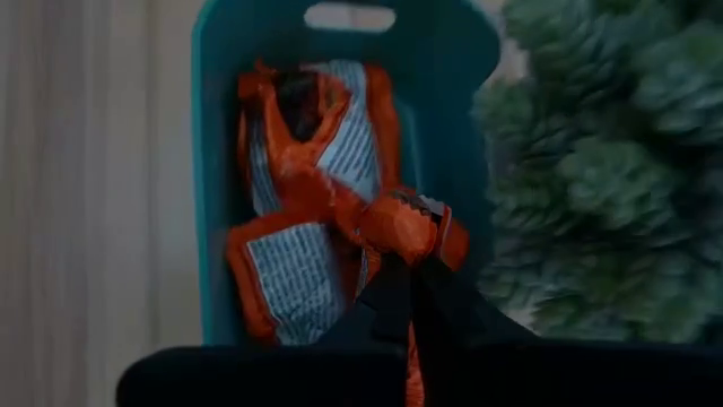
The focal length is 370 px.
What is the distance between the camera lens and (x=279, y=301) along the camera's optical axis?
0.382 feet

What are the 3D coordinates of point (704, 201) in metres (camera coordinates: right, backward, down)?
(0.074, -0.080, -0.001)

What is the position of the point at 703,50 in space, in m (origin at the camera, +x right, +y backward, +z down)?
(0.063, -0.069, -0.029)

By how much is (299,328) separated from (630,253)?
0.097 m

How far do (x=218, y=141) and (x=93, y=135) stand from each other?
71 mm

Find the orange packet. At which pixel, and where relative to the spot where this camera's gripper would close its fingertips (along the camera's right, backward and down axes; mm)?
(394, 221), offset (-3, 10, -15)

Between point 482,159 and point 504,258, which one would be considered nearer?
point 504,258

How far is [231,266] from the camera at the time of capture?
0.379 feet

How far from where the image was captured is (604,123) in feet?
0.281

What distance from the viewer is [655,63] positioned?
0.235 ft

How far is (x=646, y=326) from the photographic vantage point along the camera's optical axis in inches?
3.49

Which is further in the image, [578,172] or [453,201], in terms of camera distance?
[453,201]

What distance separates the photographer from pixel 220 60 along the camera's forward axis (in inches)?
4.45

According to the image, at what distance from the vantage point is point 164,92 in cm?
15.4

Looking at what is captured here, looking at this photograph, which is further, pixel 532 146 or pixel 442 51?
pixel 442 51

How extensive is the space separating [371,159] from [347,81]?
0.031m

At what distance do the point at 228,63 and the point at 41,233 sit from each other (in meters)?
0.098

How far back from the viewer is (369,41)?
13.8cm
